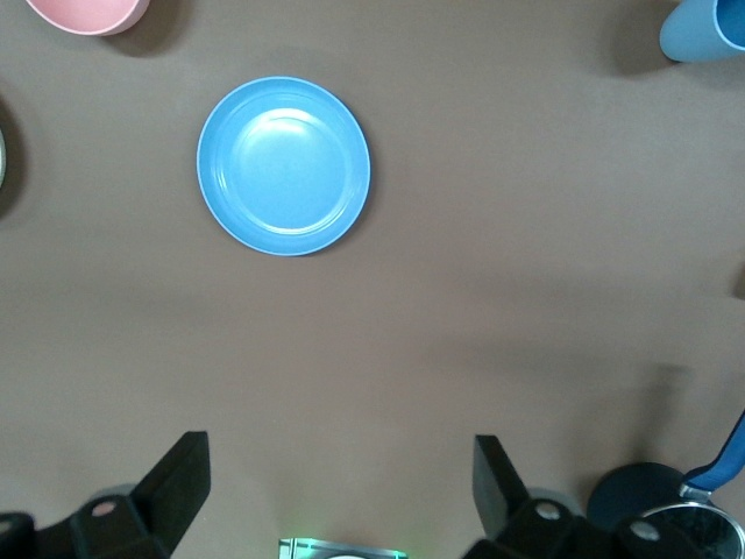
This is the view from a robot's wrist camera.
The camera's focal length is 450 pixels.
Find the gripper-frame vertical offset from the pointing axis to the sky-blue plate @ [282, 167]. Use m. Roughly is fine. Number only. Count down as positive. -0.15
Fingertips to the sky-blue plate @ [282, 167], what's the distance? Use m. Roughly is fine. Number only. 0.42
